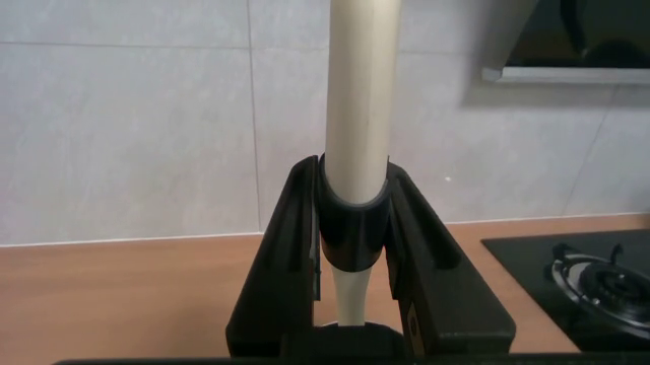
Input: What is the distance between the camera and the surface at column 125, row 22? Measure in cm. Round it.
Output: 51
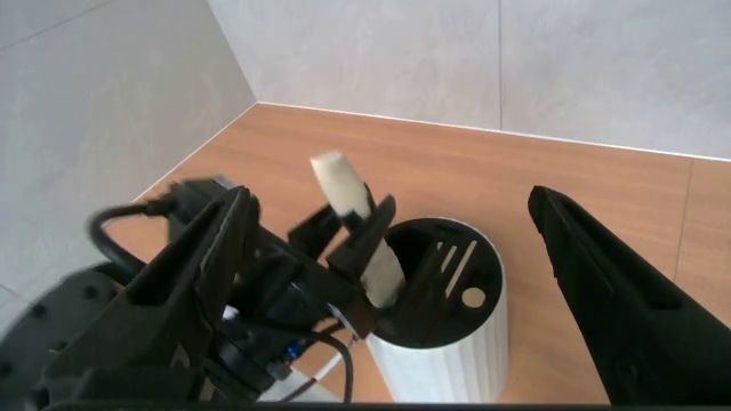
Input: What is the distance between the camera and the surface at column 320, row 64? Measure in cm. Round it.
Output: 92
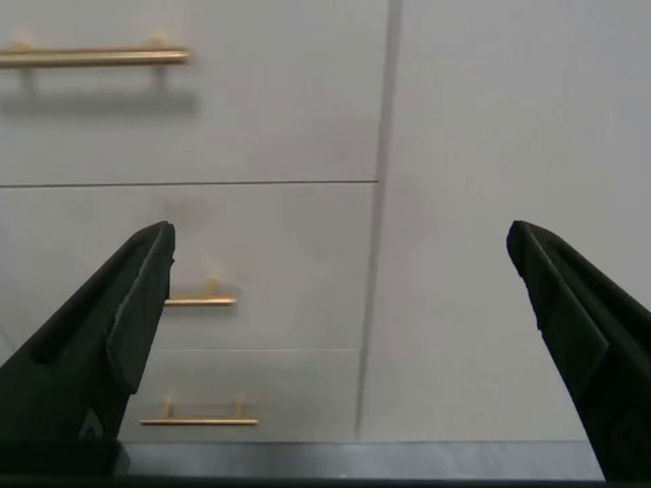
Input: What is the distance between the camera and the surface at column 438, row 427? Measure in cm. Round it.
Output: 68
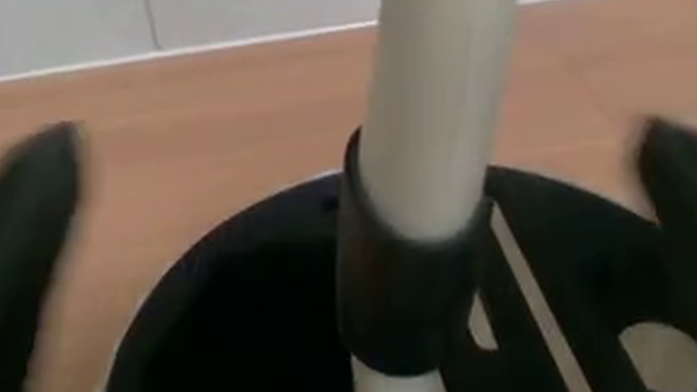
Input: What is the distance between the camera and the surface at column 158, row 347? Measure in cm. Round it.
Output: 17
